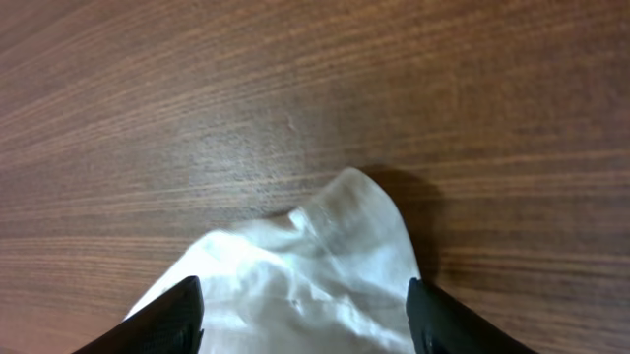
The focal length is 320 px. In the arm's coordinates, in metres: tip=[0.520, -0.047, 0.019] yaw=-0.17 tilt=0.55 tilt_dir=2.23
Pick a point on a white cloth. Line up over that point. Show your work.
White cloth: at (305, 271)
Going straight down, the gripper lands at: (335, 270)
Offset right in the picture ≈ -0.012 m
Offset up in the picture ≈ -0.002 m
Picture right, in the arm's axes = (cos(yaw), sin(yaw)) = (cos(-0.17), sin(-0.17)) = (0.986, -0.169)
Picture up, in the arm's axes = (-sin(yaw), cos(yaw)) = (0.169, 0.986)
Move = offset right · picture right + offset up · picture up = -0.012 · (0.986, -0.169) + (-0.002) · (0.169, 0.986) = (-0.012, 0.000) m
Target = tip + move = (0.520, -0.047) + (-0.012, 0.000) = (0.508, -0.047) m
Length of the move = √((-0.012)² + 0.000²) = 0.012 m
Lined up already (within 0.02 m)? 0.012 < 0.02, so yes
